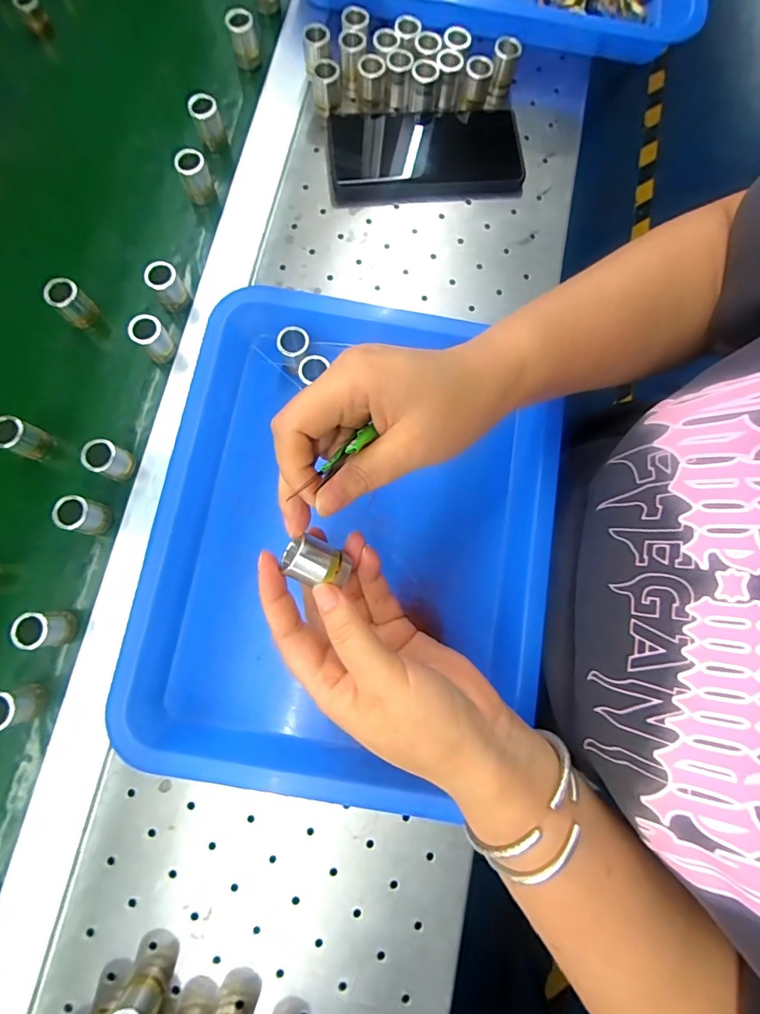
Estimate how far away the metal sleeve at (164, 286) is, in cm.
34.6
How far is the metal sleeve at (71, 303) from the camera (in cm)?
34.3
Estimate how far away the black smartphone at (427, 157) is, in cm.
38.2
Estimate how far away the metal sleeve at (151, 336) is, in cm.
33.3
